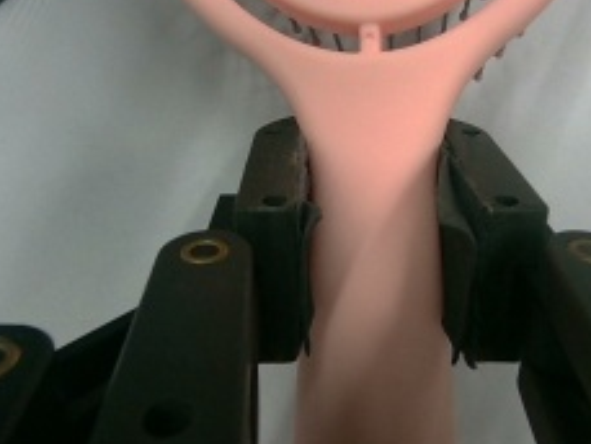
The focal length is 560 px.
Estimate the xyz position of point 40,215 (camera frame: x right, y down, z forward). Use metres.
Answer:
(-0.050, -0.001, 0.114)

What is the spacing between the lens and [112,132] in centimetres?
11.3

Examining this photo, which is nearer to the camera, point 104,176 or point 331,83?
point 331,83

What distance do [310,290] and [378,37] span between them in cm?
3.7

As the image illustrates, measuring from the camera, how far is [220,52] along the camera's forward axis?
0.11m

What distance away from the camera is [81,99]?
11.4cm

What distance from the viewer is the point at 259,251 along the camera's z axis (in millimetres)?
69

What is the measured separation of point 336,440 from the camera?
79 mm

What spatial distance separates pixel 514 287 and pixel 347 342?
0.078 ft

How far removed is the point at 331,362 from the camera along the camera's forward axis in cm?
7.9

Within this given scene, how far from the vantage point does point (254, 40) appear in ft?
0.27

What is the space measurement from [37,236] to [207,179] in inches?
1.40

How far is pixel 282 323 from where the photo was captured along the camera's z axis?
0.07 meters

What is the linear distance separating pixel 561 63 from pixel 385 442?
3.12 inches

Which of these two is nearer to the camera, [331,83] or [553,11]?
[331,83]

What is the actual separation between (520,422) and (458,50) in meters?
0.07

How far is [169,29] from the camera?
113 millimetres

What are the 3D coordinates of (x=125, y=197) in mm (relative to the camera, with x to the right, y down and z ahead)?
(-33, -5, 113)

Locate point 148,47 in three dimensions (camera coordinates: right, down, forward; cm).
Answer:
(-3.0, -3.5, 11.3)

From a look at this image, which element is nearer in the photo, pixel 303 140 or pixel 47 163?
pixel 303 140

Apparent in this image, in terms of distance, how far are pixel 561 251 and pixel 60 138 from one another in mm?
95
